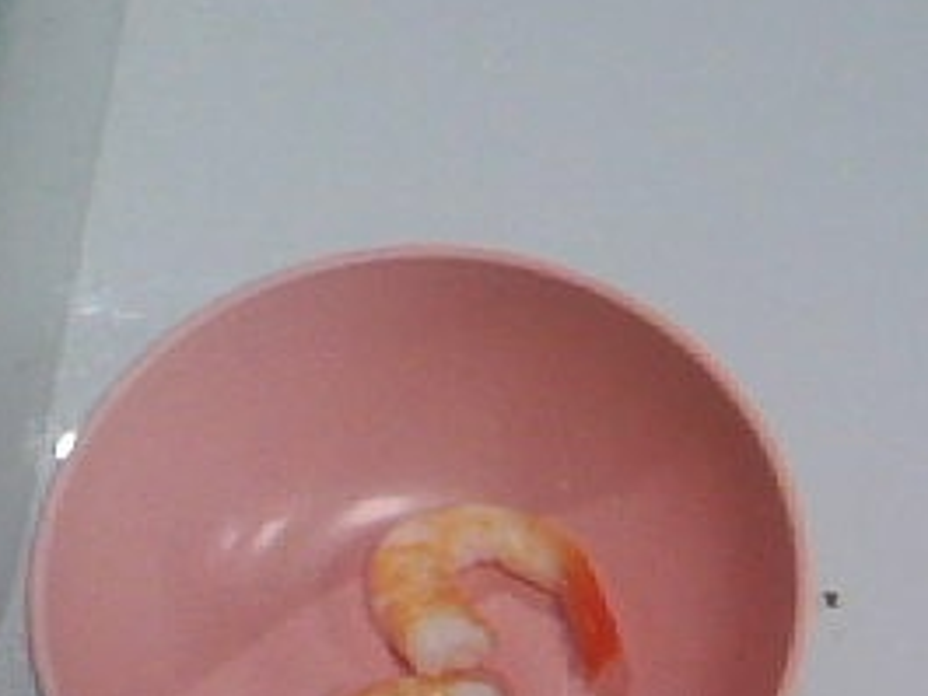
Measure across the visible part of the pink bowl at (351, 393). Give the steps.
True span: about 13.2 cm
Opposite edges: (29, 598), (803, 598)
Apparent span = 803 - 29 = 774 px
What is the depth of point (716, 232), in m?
0.401
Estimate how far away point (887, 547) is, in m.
0.360
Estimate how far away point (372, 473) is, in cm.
34.9
